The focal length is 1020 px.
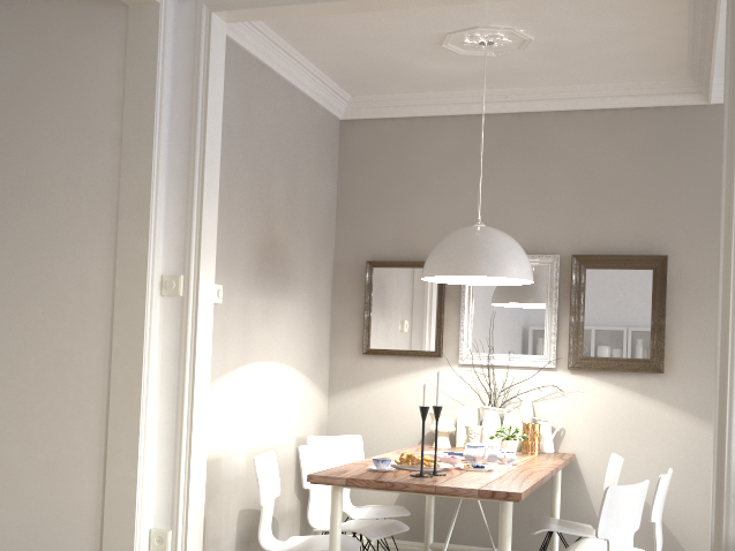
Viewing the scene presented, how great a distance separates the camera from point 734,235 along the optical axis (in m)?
3.54

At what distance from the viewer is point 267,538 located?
14.5 feet

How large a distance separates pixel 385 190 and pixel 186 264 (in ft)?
7.38

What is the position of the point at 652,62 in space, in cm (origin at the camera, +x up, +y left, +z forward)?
(107, -144, 535)

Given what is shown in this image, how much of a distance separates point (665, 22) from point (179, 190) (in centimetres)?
231

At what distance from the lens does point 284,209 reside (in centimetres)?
542

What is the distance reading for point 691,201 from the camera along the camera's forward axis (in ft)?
18.6

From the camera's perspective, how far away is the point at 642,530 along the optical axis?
5565 millimetres

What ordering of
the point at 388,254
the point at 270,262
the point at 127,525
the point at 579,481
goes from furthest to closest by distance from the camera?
the point at 388,254, the point at 579,481, the point at 270,262, the point at 127,525

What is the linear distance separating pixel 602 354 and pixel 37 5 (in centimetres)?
342

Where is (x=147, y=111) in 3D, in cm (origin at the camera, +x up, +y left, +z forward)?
(66, 88, 409)

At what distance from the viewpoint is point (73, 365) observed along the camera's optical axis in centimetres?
410

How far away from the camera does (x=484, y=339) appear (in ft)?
19.4

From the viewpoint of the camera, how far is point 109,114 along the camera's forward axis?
4.15 metres

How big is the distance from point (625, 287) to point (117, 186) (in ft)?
9.61

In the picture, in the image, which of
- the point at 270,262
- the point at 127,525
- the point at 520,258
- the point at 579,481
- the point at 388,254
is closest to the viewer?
the point at 127,525

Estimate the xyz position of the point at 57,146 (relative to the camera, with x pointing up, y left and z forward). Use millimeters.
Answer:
(535, 1291, 4215)

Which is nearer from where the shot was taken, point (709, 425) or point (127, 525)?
point (127, 525)

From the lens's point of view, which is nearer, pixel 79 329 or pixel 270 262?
pixel 79 329

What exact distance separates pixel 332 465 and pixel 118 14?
7.94ft

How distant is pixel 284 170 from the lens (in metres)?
5.42

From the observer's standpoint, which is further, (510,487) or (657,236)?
(657,236)

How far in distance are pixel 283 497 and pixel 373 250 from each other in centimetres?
159
